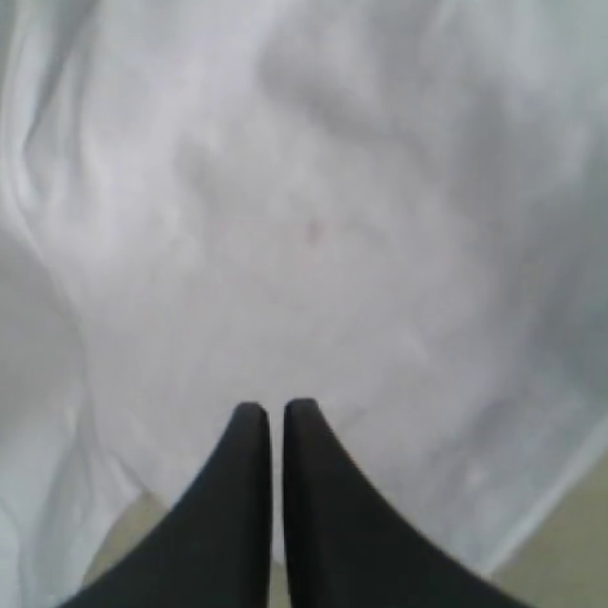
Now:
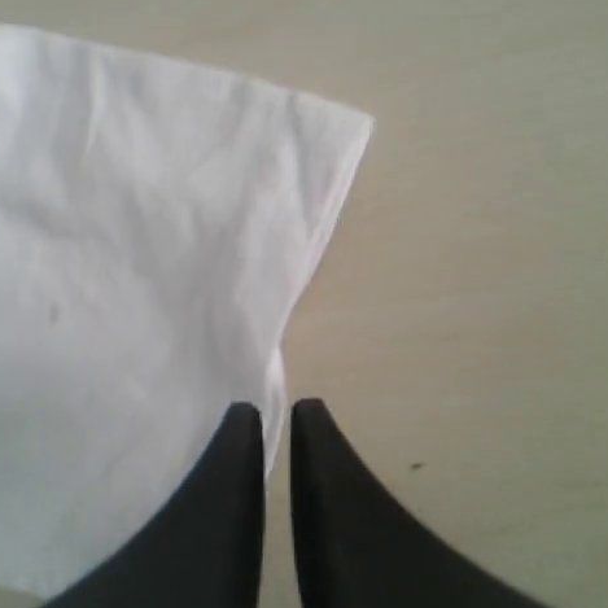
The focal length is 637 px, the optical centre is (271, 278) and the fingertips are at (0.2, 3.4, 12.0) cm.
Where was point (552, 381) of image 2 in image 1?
out of view
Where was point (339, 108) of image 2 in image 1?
out of view
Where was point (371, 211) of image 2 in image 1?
out of view
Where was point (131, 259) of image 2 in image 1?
[449, 183]
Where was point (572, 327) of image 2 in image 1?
out of view
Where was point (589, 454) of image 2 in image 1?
out of view
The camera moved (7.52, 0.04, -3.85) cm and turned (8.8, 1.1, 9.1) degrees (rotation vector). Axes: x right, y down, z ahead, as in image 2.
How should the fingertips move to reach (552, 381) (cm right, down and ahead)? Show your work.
Same point in image 1: out of view, so can't triangulate
Depth ≈ 14.3 cm
Right of the camera = (x - centre x) × depth / focal length = (552 - 271) × 14.3 / 637 = 6.3 cm
Down from the camera = (y - centre y) × depth / focal length = (381 - 278) × 14.3 / 637 = 2.3 cm
Offset = (right, down, depth) - fingertips = (6.3, 2.3, 14.3) - (0.2, 3.4, 12.0) = (6.1, -1.1, 2.3) cm
Is that point where the fingertips would close? no
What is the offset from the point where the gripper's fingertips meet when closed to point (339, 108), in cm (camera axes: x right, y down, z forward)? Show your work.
Same point in image 1: out of view, so can't triangulate
Depth ≈ 15.7 cm
Right of the camera = (x - centre x) × depth / focal length = (339 - 271) × 15.7 / 637 = 1.7 cm
Down from the camera = (y - centre y) × depth / focal length = (108 - 278) × 15.7 / 637 = -4.2 cm
Offset = (right, down, depth) - fingertips = (1.7, -4.2, 15.7) - (0.2, 3.4, 12.0) = (1.5, -7.6, 3.7) cm
Is that point where the fingertips would close? no
